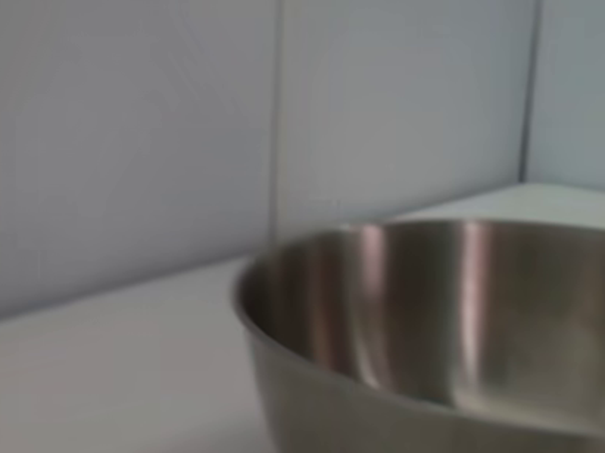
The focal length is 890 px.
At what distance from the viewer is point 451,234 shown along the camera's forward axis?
42.8cm

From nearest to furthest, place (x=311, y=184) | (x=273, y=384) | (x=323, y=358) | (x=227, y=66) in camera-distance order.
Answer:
(x=273, y=384), (x=323, y=358), (x=227, y=66), (x=311, y=184)

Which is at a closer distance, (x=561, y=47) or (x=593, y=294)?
(x=593, y=294)

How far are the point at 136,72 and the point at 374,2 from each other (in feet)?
0.84

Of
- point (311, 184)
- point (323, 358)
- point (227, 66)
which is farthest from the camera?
point (311, 184)

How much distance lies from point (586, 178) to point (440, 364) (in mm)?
586

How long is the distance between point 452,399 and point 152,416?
139mm

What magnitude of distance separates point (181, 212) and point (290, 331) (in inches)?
11.16

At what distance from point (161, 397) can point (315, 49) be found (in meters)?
0.36

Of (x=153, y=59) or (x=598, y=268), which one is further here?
(x=153, y=59)

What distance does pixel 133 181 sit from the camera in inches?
23.57

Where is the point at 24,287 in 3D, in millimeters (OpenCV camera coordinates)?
(-173, 38, 553)

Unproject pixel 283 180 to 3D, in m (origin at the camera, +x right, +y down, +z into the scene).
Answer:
(-0.015, -0.037, 0.709)

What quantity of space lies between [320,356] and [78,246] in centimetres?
24.9

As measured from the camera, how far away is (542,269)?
1.393ft

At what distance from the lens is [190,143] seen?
2.067 feet

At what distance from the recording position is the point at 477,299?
428 mm

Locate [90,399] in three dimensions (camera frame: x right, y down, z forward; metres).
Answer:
(-0.103, 0.084, 0.437)

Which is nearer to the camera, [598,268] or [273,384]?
[273,384]

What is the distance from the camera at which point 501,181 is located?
96.2cm

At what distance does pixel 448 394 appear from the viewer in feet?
1.38

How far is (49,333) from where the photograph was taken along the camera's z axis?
52.1 cm

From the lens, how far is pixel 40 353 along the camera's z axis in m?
0.49
